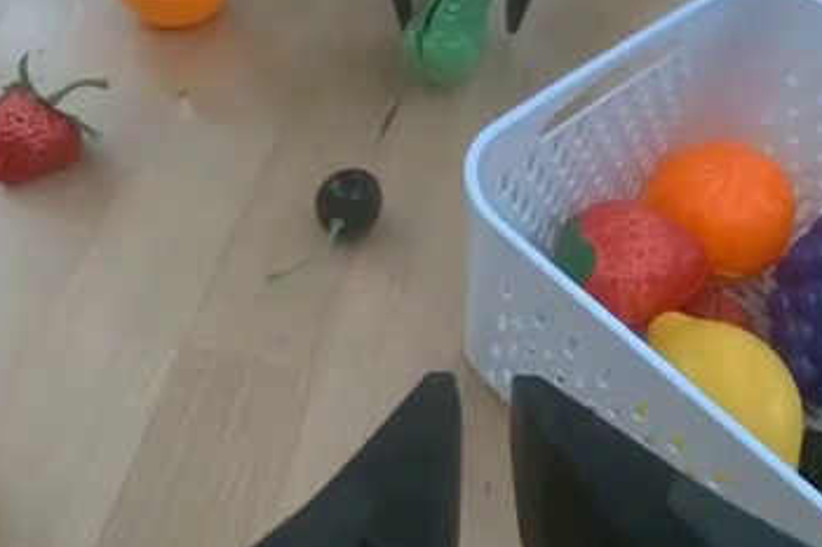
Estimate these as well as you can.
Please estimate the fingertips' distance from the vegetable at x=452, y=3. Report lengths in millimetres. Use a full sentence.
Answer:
Measured at the fingertips, my distance to the vegetable at x=452, y=3 is 254 mm.
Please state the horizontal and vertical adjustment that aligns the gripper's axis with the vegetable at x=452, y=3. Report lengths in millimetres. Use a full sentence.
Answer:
To center the vegetable at x=452, y=3 on the tool axis, the gripper moves 10 mm to the right and 59 mm up.
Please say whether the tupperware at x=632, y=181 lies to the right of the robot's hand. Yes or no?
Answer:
Yes.
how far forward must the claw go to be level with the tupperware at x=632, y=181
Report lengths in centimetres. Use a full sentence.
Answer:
To be level with the tupperware at x=632, y=181, the gripper must still advance 17.1 cm.
